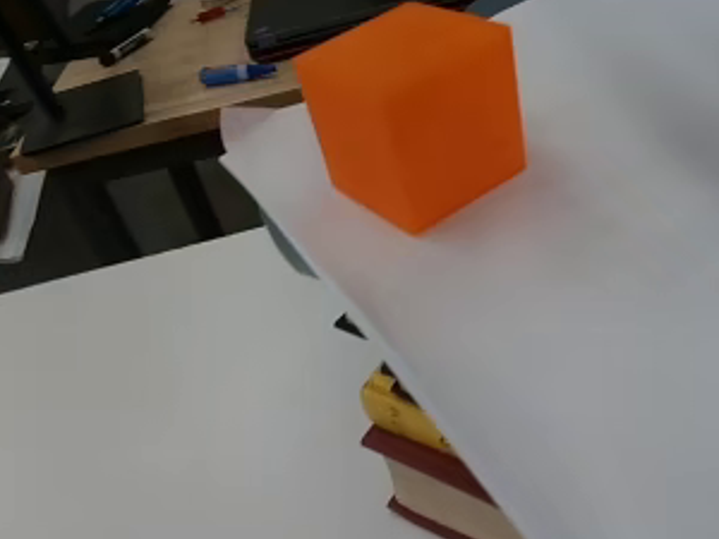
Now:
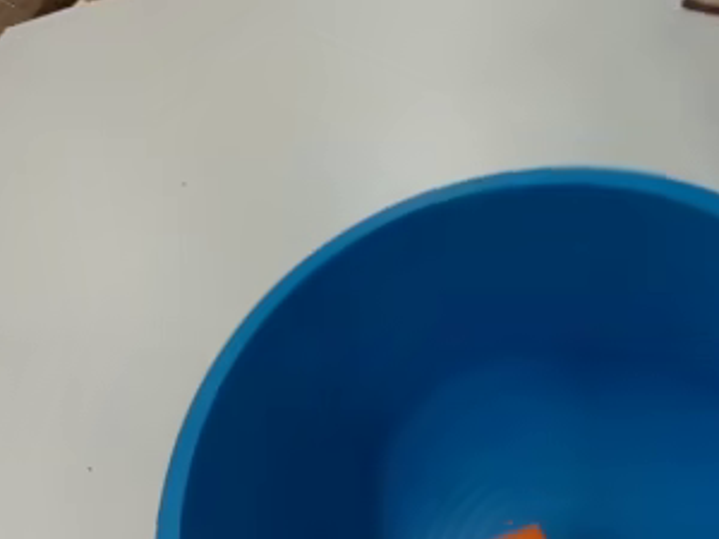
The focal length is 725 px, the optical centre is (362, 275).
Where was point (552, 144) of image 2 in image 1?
out of view
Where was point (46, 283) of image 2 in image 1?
out of view
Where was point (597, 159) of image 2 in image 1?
out of view
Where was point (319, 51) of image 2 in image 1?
out of view
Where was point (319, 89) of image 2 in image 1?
out of view
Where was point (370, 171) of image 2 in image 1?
out of view
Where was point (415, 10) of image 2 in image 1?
[79, 457]
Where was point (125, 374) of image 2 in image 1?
out of view
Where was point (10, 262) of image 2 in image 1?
out of view
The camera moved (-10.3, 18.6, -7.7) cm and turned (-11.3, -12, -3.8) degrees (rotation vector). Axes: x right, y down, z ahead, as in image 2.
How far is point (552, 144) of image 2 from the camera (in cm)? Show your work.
Match in image 1: out of view, so can't triangulate
Depth by eye ≈ 36.6 cm
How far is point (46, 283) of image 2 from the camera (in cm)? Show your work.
Match in image 1: out of view, so can't triangulate
Depth by eye ≈ 42.2 cm
